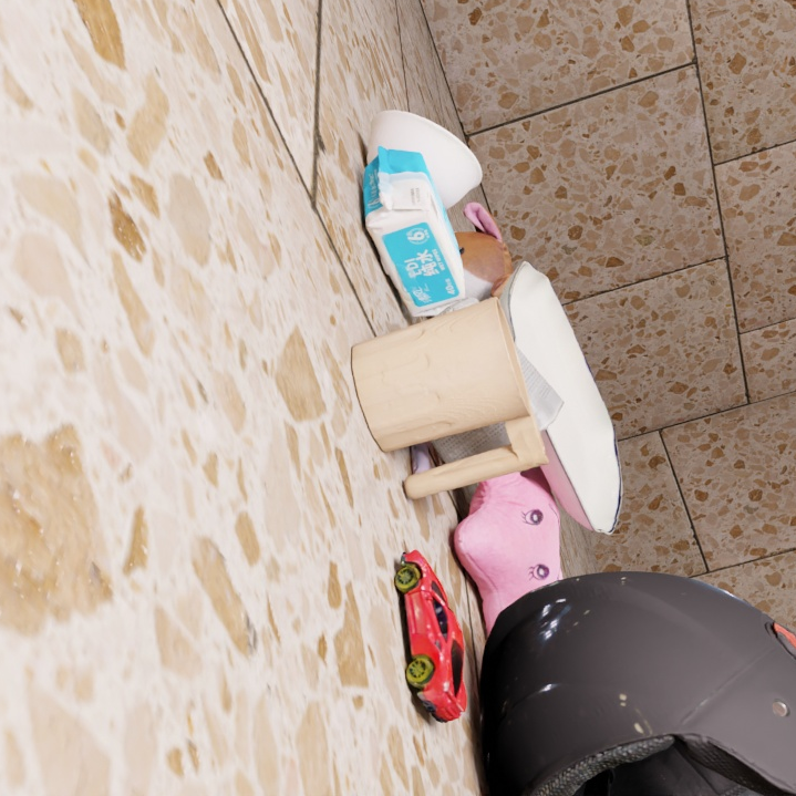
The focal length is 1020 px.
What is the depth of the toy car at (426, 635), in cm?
61.5
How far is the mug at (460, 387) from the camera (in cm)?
69.9
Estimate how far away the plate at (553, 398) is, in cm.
92.5
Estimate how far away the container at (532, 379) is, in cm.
78.1
